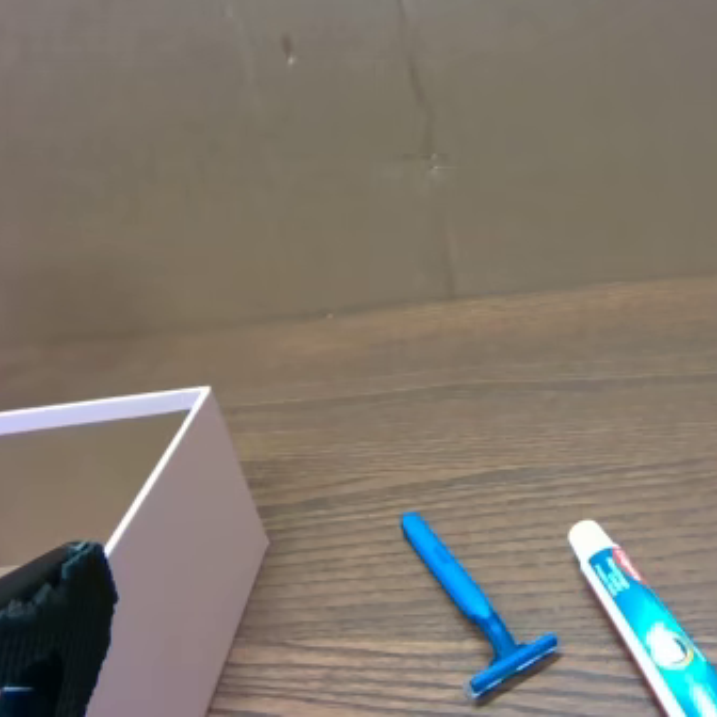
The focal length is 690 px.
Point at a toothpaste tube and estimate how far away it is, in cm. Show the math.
Position in the image: (686, 683)
Opposite edges: (627, 646), (669, 613)
Size in pixels = √((669 − 627)² + (646 − 613)²) = 53 px
Actual size ≈ 2.1 cm
Depth = focal length × actual size / size in pixels = 690 × 2.1 / 53 = 27.3 cm
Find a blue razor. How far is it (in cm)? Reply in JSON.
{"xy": [515, 656], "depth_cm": 28.2}
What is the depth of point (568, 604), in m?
0.314
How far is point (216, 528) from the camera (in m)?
0.325
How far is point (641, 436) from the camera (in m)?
0.416
